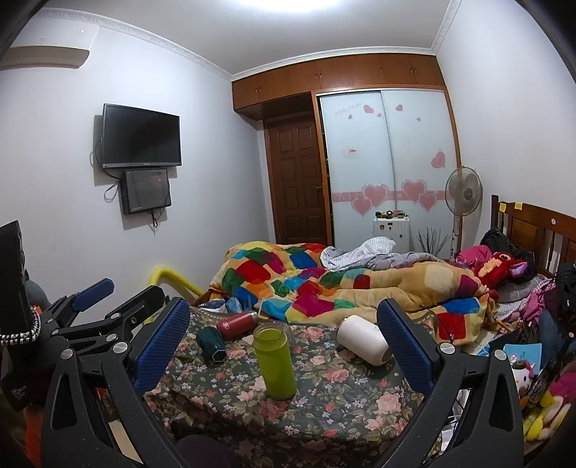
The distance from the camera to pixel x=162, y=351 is 7.6 centimeters.
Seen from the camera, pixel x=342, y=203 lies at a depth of 235.3 centimeters.
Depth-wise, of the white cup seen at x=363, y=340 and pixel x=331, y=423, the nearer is pixel x=331, y=423.
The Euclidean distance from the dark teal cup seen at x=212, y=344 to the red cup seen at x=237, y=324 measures 11.5 centimeters.
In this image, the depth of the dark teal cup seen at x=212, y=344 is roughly 51.6 centimeters.
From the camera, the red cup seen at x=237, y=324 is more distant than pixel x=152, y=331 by 53.9 centimeters.
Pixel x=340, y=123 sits 213.4 centimeters from the camera.
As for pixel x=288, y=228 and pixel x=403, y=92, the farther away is pixel x=288, y=228.
